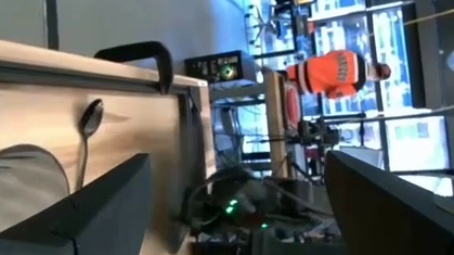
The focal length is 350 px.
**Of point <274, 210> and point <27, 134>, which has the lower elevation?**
It's point <27, 134>.

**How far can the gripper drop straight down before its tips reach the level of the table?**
The drop is 29.8 cm.

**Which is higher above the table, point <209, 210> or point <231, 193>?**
It's point <231, 193>.

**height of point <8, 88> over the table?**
It's 0.0 cm up.

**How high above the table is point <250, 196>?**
Its height is 18.5 cm.

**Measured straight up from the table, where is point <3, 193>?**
It's 6.2 cm up.

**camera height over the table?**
It's 32.9 cm up.

